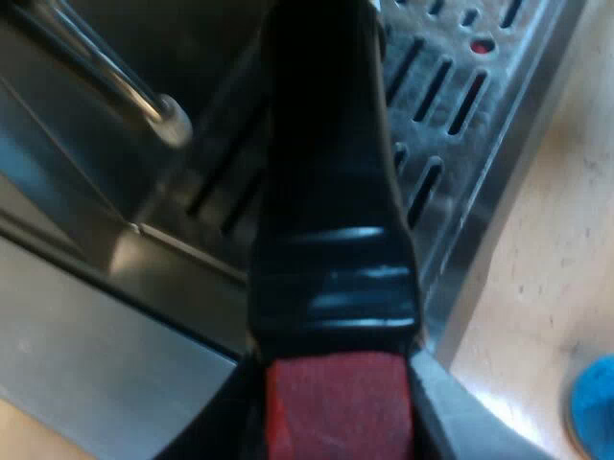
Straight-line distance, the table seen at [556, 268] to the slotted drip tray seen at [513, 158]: 2.7 in.
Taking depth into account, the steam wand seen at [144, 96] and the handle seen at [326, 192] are 4.8 in apart.
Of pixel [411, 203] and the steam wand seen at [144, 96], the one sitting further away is pixel [411, 203].
